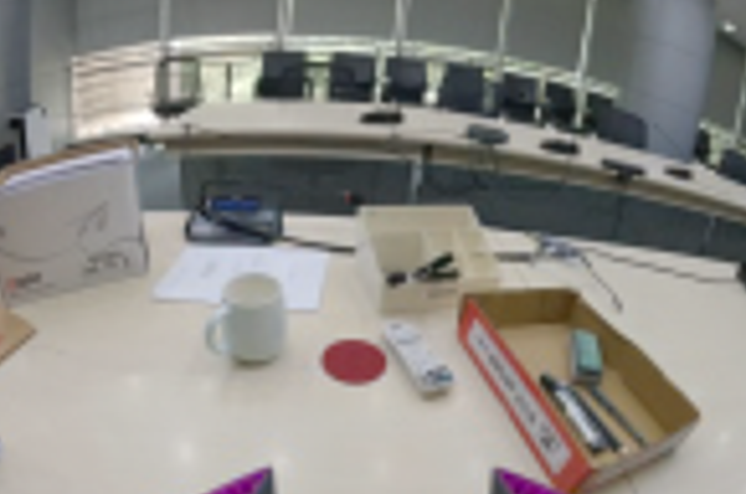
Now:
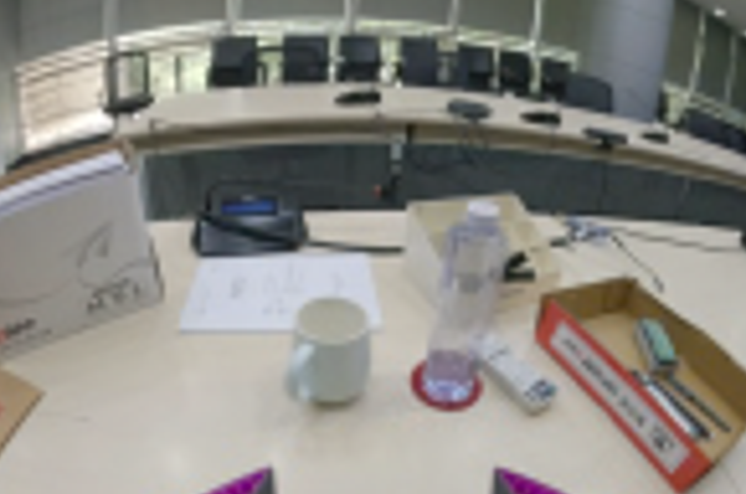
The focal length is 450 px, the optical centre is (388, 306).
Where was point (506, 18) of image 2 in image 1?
[553, 49]
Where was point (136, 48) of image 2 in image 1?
[188, 54]
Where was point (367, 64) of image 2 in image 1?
[413, 87]
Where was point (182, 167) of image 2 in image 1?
[216, 169]
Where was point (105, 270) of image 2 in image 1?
[100, 241]
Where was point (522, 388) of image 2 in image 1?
[418, 372]
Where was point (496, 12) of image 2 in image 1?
[543, 43]
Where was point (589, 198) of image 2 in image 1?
[606, 228]
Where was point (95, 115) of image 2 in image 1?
[144, 114]
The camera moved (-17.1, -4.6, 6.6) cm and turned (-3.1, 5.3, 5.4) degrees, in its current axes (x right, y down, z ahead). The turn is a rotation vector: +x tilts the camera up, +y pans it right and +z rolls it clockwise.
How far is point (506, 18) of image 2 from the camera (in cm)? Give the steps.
In image 1: (553, 49)
Lens distortion: too large to triangulate
Depth ~ 508.0 cm
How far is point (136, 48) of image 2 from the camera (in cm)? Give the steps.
In image 1: (188, 54)
Lens distortion: too large to triangulate
Depth ~ 372.4 cm
